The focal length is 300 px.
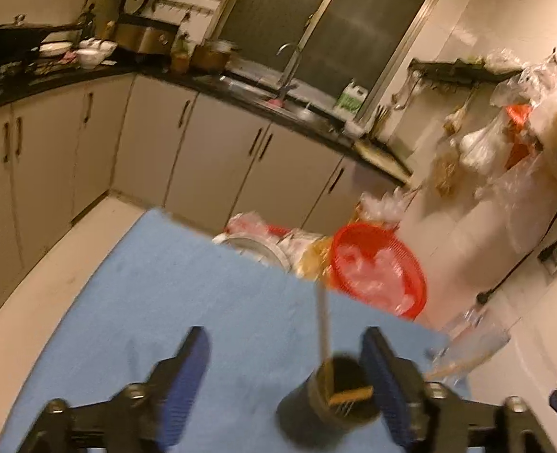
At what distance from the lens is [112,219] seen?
1400 millimetres

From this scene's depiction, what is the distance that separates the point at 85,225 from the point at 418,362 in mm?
1519

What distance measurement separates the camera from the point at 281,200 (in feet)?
4.80

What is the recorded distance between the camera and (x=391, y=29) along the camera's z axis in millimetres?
1488

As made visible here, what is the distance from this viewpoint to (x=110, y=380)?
0.749 feet

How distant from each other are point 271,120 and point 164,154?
1.846 feet

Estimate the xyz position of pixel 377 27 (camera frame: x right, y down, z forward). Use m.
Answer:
(0.608, -1.294, 1.492)

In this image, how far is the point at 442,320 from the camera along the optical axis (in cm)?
75.7

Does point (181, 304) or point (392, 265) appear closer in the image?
point (181, 304)

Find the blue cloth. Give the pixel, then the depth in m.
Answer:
(174,281), 0.375 m

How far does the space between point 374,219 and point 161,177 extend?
42.25 inches

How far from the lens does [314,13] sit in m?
1.49

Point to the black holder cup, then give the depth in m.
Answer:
[327,411], 0.212 m

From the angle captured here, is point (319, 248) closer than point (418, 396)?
No

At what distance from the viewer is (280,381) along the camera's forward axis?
1.051ft

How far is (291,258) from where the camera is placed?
2.779 ft

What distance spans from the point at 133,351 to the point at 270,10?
1938 mm

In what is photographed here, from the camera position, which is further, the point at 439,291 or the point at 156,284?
the point at 439,291

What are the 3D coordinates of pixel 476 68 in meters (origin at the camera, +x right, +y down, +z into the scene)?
(0.750, -0.636, 0.827)
